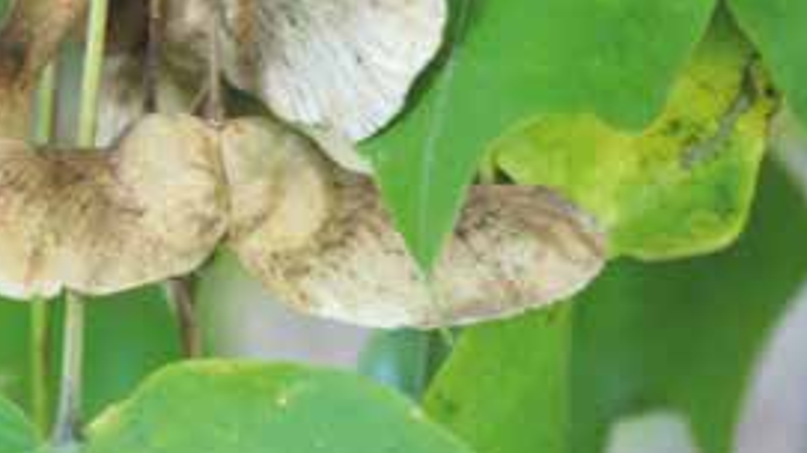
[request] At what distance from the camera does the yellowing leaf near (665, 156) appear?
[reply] Estimated at 10.5 in.
